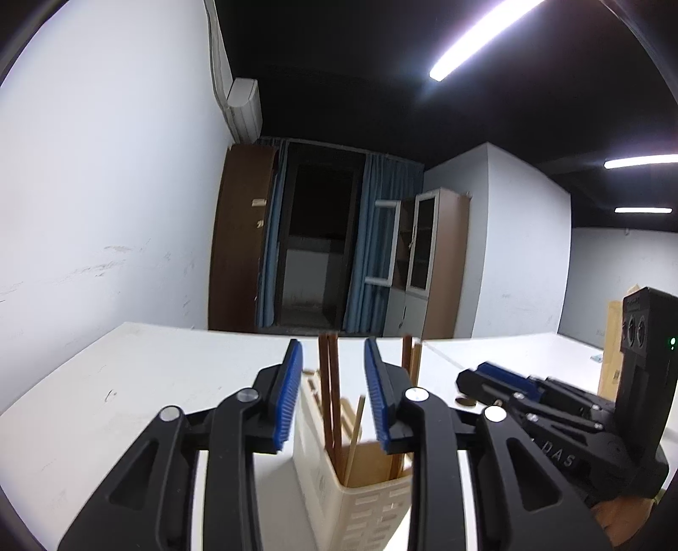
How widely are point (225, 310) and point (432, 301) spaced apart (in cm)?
189.5

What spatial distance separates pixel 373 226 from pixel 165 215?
2.542 m

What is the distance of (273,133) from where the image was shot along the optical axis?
2838mm

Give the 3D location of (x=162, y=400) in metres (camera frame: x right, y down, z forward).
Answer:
(-0.356, 0.237, 0.406)

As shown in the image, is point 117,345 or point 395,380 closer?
point 395,380

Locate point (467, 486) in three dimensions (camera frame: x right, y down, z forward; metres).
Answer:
(0.203, 0.312, 0.272)

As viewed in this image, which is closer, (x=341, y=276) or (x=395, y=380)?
(x=395, y=380)

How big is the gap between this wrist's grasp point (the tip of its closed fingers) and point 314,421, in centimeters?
12.4

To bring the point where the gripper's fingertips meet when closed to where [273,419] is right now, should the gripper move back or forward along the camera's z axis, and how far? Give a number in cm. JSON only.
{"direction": "back", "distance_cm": 5.9}

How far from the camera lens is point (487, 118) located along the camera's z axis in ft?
6.202

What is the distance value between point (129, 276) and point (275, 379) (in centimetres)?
111.5

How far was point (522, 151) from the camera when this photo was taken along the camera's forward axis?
2062 millimetres

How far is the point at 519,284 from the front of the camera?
7.185ft

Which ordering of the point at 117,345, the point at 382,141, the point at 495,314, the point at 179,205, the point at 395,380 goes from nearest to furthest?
the point at 395,380 → the point at 117,345 → the point at 179,205 → the point at 495,314 → the point at 382,141

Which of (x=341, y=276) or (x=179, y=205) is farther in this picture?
(x=341, y=276)

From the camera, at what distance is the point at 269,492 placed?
0.264 meters

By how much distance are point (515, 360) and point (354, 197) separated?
9.695ft

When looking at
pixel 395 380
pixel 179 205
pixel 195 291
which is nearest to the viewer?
pixel 395 380

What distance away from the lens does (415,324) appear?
2.449 metres

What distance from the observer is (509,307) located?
7.204ft

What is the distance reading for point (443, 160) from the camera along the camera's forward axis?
2.908m

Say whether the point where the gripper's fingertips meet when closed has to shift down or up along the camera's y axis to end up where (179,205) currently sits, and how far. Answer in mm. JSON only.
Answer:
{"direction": "up", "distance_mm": 494}

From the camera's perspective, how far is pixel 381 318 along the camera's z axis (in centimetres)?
328.4

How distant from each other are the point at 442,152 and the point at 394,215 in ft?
3.576

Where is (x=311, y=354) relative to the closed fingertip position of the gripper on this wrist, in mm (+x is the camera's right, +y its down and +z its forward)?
(-73, 176, 638)

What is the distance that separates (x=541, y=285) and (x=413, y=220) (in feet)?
5.543

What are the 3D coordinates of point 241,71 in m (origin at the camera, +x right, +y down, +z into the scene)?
(-0.816, -1.838, 1.571)
